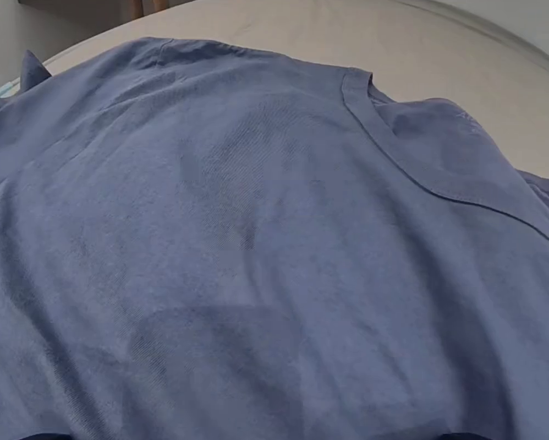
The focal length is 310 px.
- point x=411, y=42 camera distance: 0.369m
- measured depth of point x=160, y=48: 0.224m
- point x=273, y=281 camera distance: 0.148m
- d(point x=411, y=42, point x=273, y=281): 0.403m
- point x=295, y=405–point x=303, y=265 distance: 0.068m
